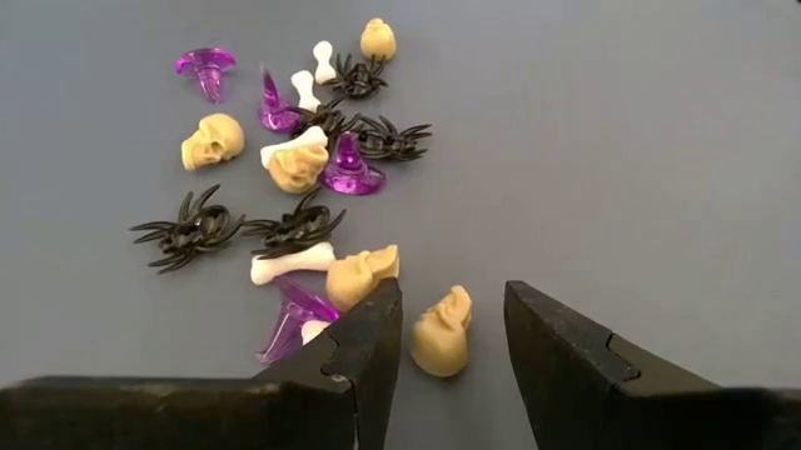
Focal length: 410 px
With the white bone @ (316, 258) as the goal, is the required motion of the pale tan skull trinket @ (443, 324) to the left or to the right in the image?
Left.

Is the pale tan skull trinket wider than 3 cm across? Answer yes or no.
No.

